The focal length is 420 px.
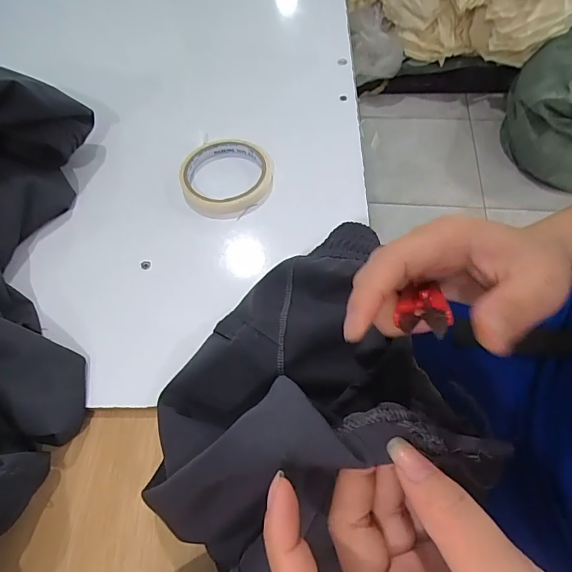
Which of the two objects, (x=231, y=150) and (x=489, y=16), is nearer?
(x=231, y=150)

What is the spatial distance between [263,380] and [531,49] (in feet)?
5.219

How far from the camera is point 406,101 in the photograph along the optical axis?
1555 mm

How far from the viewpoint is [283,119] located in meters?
1.309

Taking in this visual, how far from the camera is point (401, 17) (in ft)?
4.566

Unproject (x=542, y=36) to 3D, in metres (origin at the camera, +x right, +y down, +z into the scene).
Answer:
(0.792, -0.772, 1.294)

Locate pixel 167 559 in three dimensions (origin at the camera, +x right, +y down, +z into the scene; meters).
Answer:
(-0.083, 0.192, 0.293)

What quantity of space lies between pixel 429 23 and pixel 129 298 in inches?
57.90

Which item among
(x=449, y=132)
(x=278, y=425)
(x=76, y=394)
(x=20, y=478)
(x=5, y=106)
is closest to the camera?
(x=278, y=425)

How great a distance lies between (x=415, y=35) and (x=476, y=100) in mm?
384

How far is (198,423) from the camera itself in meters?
0.292

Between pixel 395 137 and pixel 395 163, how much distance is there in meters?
0.141

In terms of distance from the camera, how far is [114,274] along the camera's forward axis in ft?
1.293

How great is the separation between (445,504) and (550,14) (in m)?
1.568

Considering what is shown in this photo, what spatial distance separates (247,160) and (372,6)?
1397 millimetres

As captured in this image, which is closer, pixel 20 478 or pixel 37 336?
pixel 20 478

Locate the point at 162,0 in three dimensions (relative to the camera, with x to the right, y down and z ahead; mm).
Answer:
(-290, -673, 985)

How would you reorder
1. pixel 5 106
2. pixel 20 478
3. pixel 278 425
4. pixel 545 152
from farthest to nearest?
1. pixel 545 152
2. pixel 5 106
3. pixel 20 478
4. pixel 278 425

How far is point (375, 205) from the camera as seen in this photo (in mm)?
1373

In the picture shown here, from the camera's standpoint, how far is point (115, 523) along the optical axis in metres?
0.304

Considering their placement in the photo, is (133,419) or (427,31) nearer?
(133,419)

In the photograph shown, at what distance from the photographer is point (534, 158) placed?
1.324 meters

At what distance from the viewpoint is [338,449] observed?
169mm
